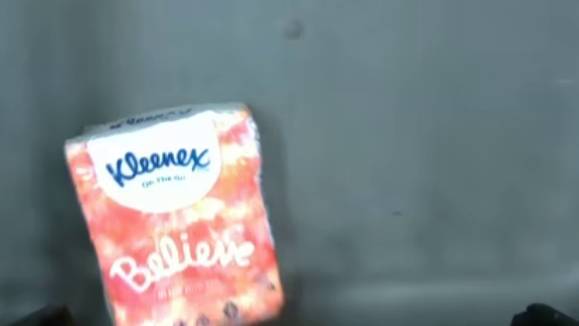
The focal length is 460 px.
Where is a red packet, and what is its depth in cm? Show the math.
Pixel: (165, 165)
Edge pixels: (95, 244), (264, 203)
Span in pixels = √((264 − 95)² + (244 − 203)²) = 174 px
Physical span ≈ 5.1 cm
Distance = focal length × physical span ÷ span in pixels = 460 × 5.1 ÷ 174 = 13.5 cm
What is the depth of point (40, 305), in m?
0.168
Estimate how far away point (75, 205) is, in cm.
16.0
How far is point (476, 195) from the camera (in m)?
0.191
